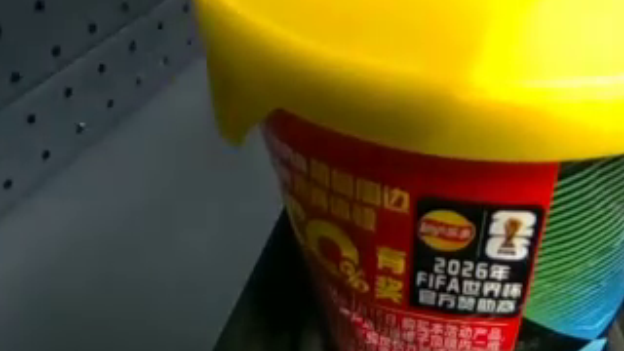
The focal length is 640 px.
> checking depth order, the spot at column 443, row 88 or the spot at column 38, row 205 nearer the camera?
The spot at column 443, row 88.
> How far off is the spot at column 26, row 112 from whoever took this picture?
32.7 cm.
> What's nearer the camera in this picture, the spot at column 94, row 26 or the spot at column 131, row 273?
The spot at column 131, row 273.
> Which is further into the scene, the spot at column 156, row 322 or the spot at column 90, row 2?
The spot at column 90, row 2.
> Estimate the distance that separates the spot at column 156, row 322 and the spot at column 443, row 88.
25.1 cm.
